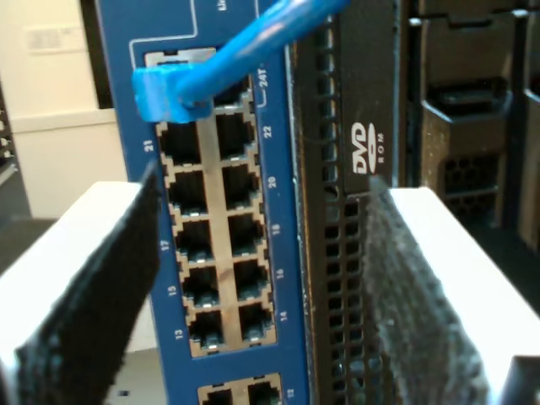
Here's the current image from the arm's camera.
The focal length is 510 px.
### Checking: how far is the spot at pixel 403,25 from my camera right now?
Roughly 133 mm.

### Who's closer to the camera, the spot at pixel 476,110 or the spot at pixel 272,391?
The nearer one is the spot at pixel 476,110.

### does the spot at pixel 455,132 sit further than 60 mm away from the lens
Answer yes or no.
Yes.

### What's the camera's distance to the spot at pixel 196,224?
It's 152 mm away.

